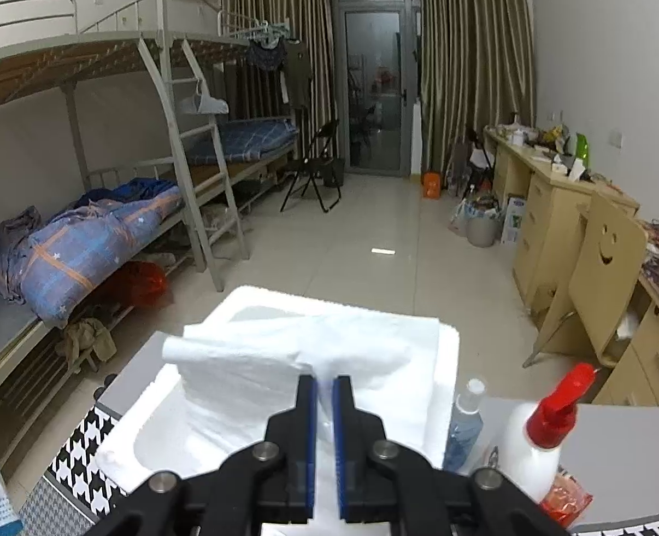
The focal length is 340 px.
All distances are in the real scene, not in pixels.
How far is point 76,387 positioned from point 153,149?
2.158 metres

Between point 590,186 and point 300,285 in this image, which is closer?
point 590,186

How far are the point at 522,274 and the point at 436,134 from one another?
77.73 inches

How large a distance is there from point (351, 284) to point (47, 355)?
5.585 ft

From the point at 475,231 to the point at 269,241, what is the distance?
57.66 inches

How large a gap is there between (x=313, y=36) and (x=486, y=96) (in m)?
1.860

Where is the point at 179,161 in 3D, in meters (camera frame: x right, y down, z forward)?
(-0.732, -0.538, 1.481)

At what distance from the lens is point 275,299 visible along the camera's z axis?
0.248 m

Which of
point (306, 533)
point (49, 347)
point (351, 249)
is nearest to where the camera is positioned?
point (306, 533)

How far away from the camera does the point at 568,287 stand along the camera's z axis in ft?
3.539

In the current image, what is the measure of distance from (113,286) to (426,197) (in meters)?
2.728

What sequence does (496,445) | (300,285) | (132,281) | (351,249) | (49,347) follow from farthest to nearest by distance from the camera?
(351,249) > (300,285) > (132,281) > (49,347) > (496,445)

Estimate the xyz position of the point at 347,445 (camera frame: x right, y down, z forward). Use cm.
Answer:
(0.5, 4.6, 8.0)

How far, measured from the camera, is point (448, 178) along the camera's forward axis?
310.5 cm

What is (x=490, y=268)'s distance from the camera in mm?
2012

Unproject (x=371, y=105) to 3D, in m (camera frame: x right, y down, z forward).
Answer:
(0.464, -1.782, 3.354)

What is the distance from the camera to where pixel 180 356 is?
0.124 meters

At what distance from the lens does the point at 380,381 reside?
0.122 m

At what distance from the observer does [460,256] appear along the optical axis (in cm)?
214.2

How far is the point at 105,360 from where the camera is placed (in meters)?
1.325

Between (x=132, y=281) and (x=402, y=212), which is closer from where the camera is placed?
(x=132, y=281)

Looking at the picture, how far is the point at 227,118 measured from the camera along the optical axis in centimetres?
351.3

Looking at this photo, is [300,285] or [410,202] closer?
[300,285]
